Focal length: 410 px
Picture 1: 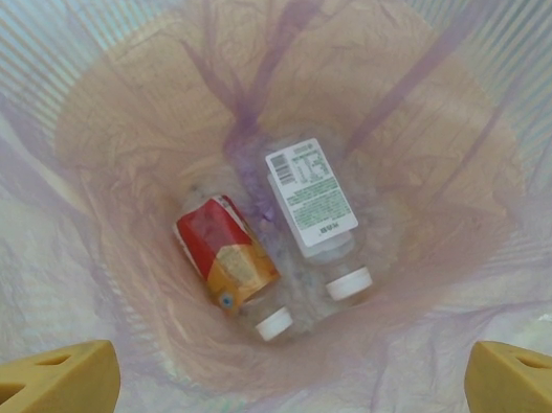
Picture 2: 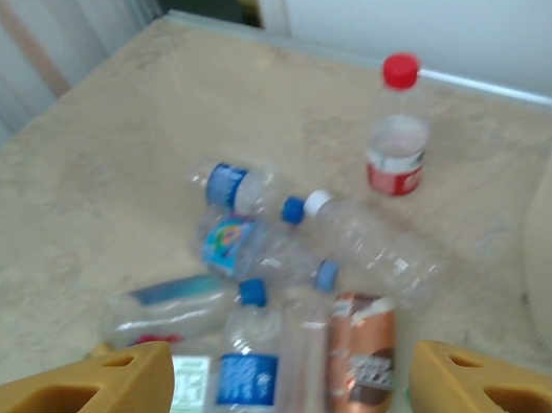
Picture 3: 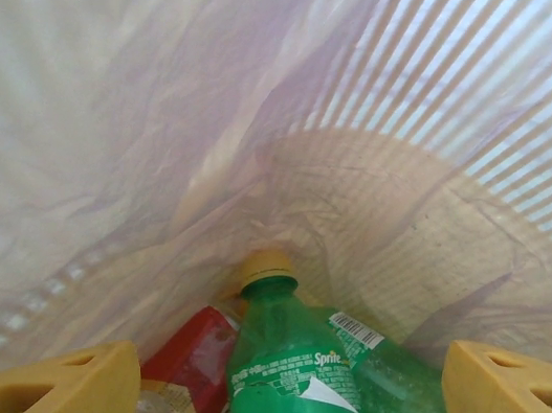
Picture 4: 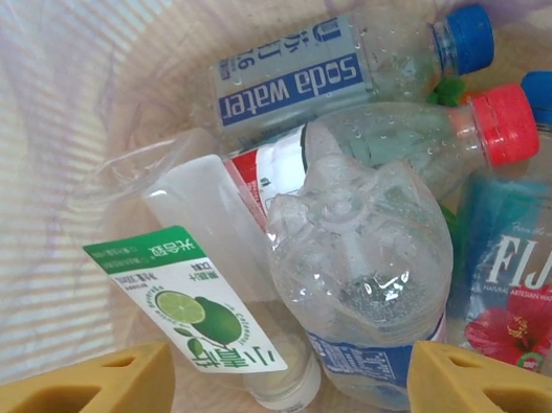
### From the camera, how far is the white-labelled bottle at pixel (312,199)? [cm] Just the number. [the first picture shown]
37.7

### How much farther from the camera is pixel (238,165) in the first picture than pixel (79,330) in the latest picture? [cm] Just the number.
27.6

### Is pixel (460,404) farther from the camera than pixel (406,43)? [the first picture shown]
no

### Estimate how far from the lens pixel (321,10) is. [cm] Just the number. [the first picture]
28.6

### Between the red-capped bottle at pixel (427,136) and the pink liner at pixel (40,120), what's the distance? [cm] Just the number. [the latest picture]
15.2

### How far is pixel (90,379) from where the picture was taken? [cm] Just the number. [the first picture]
8.4

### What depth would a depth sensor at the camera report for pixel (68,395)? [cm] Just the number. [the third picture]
6.8

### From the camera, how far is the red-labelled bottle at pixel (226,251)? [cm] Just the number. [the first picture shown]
35.1

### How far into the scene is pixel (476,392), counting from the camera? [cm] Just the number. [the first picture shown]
8.8

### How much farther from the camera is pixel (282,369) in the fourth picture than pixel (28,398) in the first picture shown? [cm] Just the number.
12.4

